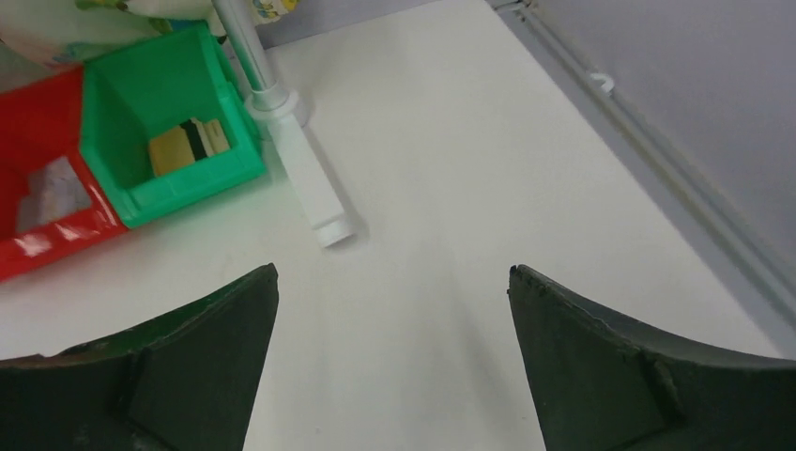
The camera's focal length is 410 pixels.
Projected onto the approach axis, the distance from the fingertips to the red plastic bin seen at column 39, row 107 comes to 24.4 centimeters.
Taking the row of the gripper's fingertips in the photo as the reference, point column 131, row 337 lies below it.
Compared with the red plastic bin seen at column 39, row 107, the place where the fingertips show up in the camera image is lower.
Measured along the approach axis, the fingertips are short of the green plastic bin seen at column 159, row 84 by 28.2 centimeters.
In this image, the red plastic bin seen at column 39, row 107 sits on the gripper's left.
